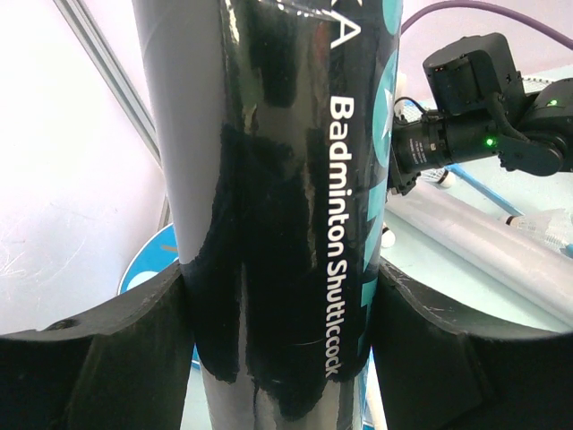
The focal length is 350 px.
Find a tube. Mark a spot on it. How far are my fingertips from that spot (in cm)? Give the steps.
Where the fingertips would meet: pixel (285, 259), depth: about 14.9 cm
Tube: pixel (534, 270), depth: about 40.4 cm
Forward = object depth - fingertip depth = 40.4 - 14.9 = 25.5 cm
Right of the fingertips: about 28.7 cm
Down from the fingertips: about 4.5 cm
Total distance = sqrt(forward^2 + right^2 + down^2) = sqrt(25.5^2 + 28.7^2 + 4.5^2) = 38.7 cm
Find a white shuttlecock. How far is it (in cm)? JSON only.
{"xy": [440, 176], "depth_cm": 56.5}
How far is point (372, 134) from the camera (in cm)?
8.5
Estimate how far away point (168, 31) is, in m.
0.074
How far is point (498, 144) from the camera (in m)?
0.327
